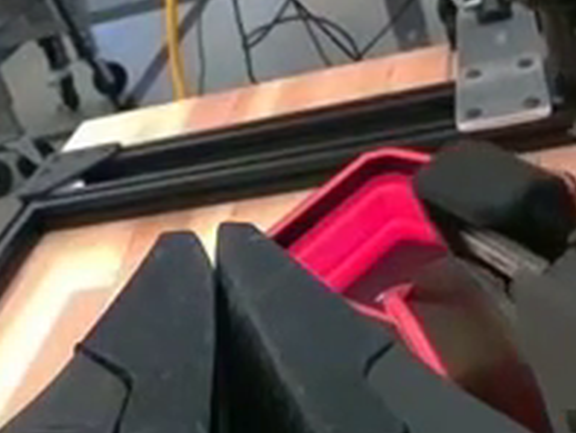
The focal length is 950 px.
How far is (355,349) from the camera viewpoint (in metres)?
0.076

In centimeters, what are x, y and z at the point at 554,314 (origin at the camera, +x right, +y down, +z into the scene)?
(6.2, 2.3, 24.6)

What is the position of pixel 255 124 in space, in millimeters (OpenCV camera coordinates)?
(-23, -62, 638)

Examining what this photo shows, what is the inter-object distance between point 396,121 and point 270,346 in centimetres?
53.1

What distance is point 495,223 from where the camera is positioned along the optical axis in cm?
26.9

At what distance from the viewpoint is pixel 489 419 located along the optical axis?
67 mm

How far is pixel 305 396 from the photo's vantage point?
0.230 feet

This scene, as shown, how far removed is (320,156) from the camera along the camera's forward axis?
0.578m

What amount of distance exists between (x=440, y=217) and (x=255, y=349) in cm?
21.2

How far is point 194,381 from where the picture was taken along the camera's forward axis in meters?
0.069

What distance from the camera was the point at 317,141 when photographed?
0.602 metres

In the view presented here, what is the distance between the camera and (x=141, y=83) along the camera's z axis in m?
2.994

